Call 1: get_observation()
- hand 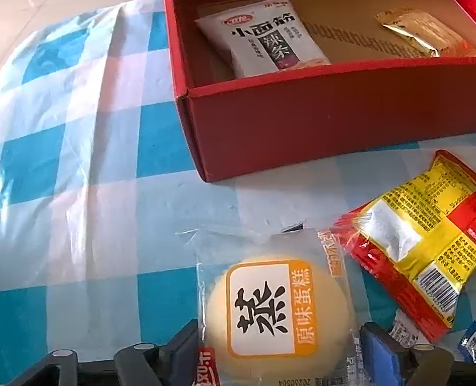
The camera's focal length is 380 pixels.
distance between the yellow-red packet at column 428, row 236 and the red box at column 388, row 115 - 64 mm
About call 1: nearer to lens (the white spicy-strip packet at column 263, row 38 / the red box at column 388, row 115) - The red box
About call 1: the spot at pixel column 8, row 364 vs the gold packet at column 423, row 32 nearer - The spot at pixel column 8, row 364
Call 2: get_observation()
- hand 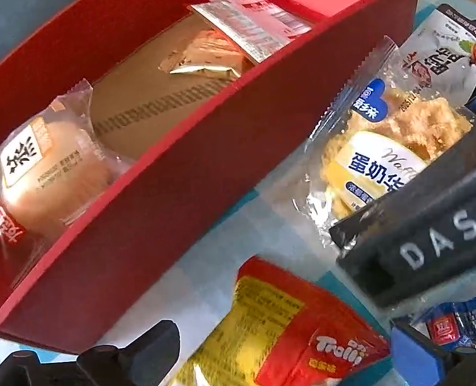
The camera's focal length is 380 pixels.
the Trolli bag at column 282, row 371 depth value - 127 mm
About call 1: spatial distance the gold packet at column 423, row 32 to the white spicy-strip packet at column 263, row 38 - 123 mm
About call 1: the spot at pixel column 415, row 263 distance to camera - 155 mm
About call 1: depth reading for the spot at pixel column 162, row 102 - 230 mm
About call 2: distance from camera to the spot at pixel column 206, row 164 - 158 mm
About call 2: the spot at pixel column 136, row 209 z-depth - 143 mm
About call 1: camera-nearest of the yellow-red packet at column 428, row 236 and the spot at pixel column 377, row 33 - The yellow-red packet at column 428, row 236
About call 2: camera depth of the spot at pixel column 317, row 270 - 169 mm
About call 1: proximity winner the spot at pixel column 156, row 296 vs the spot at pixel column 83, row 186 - The spot at pixel column 156, row 296
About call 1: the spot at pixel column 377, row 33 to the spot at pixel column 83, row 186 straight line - 228 mm
